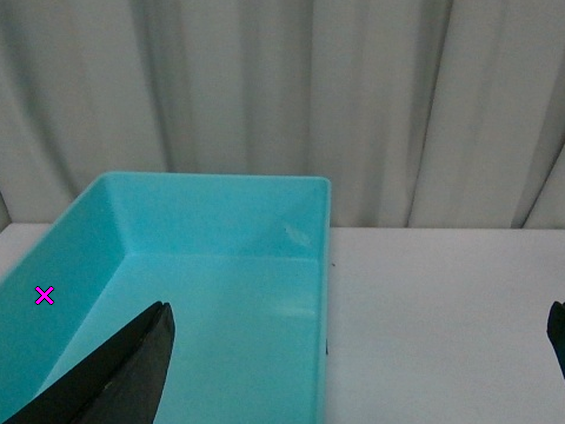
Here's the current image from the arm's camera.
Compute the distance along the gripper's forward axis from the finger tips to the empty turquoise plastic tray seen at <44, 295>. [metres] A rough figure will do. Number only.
0.22

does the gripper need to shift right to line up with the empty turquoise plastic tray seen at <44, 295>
Nope

